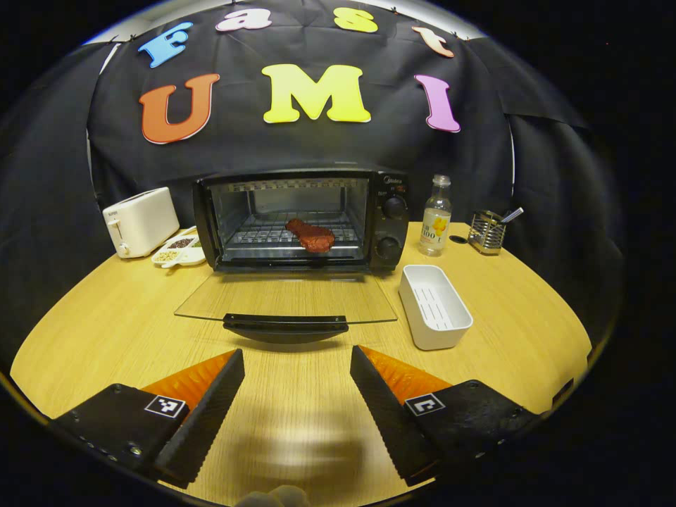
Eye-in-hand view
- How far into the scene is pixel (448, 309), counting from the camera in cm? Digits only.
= 27.7
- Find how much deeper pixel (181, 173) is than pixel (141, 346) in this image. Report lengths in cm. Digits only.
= 34.0
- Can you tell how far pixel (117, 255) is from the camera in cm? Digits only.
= 38.8
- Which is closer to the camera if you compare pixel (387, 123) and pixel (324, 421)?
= pixel (324, 421)
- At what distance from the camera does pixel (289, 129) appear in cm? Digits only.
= 55.7
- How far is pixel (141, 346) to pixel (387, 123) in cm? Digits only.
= 84.7
